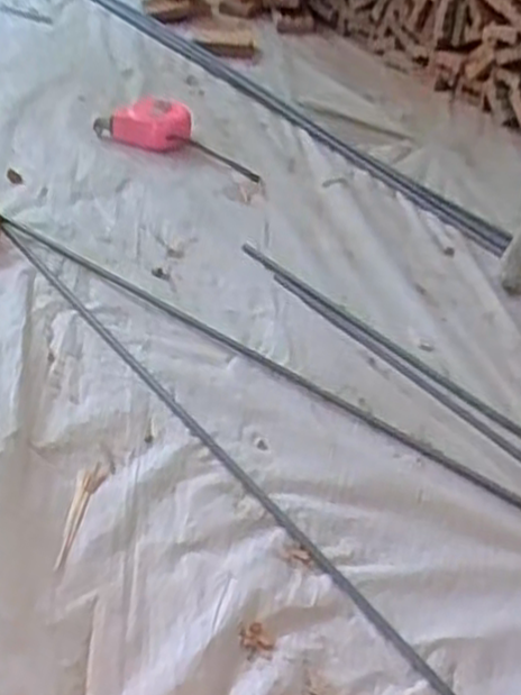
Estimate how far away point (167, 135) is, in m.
1.13
